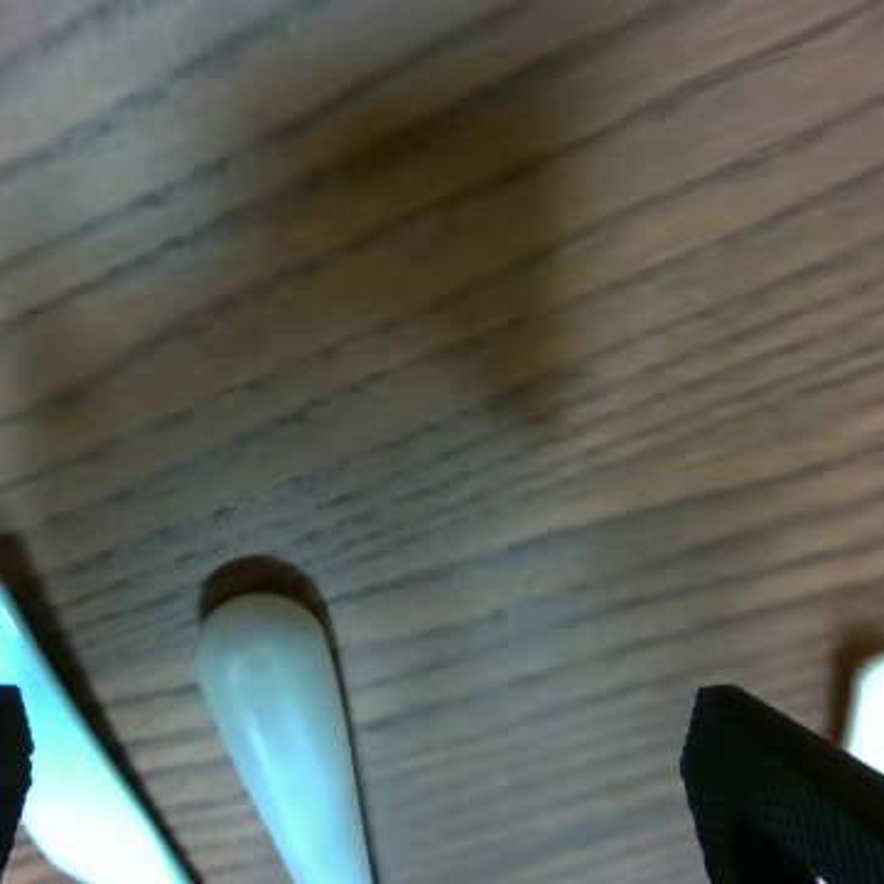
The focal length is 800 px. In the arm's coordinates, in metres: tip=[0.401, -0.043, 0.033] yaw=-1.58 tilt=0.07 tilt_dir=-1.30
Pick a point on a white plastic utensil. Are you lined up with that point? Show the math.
White plastic utensil: pixel (266, 666)
Spot straight below the gripper: (327, 554)
Gap right in the image ≈ -0.011 m
Gap up in the image ≈ -0.016 m
Image right, in the arm's axes = (cos(yaw), sin(yaw)) = (cos(-1.58), sin(-1.58)) = (-0.009, -1.000)
Image up, in the arm's axes = (-sin(yaw), cos(yaw)) = (1.000, -0.009)
Move = gap right * image right + gap up * image up = -0.011 * (-0.009, -1.000) + (-0.016) * (1.000, -0.009) = (-0.016, 0.011) m
New position = tip + move = (0.401, -0.043) + (-0.016, 0.011) = (0.385, -0.032) m
Distance to move = sqrt((-0.016)^2 + 0.011^2) = 0.019 m
Lined up (within 0.02 m)? 0.019 < 0.02, so yes
